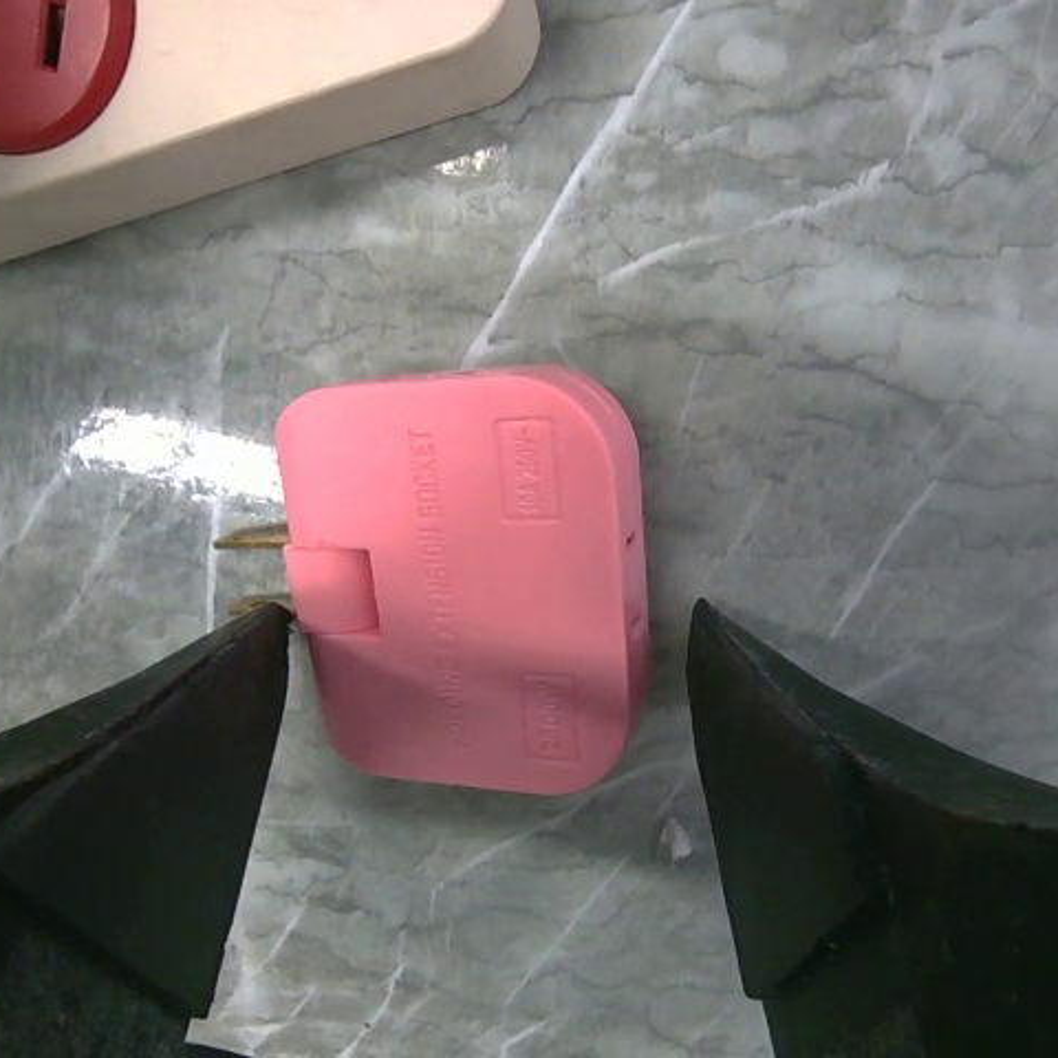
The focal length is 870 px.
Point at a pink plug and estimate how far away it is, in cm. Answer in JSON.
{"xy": [466, 574], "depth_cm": 13.2}
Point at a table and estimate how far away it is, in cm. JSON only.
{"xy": [893, 331], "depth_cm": 13.7}
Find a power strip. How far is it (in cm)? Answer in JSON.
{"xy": [234, 100], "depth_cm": 11.1}
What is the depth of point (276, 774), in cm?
16.6
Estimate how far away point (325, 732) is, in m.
0.150
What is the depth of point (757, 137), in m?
0.132
